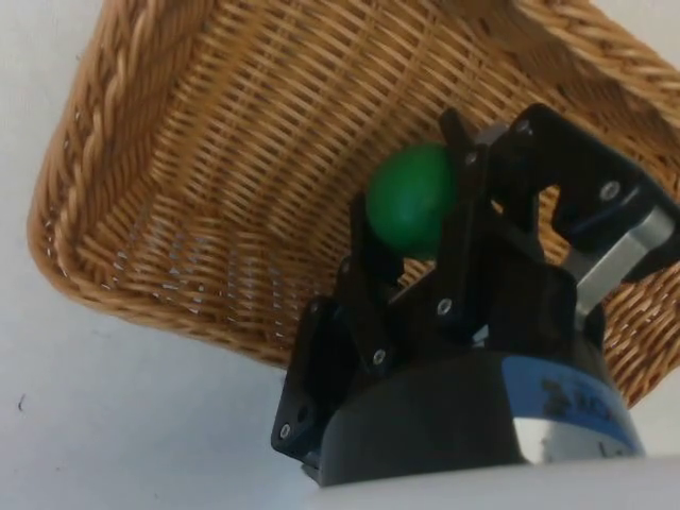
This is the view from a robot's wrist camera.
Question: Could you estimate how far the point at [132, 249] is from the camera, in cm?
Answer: Depth: 26.9 centimeters.

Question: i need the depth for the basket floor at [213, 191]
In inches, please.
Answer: It's about 11.4 inches away.

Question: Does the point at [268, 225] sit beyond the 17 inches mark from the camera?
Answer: No

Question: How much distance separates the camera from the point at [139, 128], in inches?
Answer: Close to 9.6 inches.

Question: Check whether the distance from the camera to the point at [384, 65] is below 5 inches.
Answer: No

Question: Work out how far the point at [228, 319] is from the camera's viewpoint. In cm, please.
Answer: 28.0 centimeters or so.

